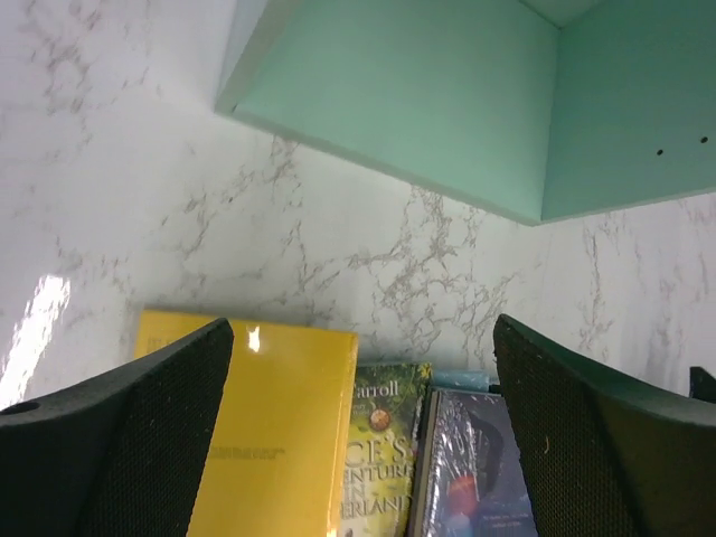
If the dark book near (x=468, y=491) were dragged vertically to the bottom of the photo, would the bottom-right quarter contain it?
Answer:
yes
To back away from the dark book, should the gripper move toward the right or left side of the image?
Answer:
left
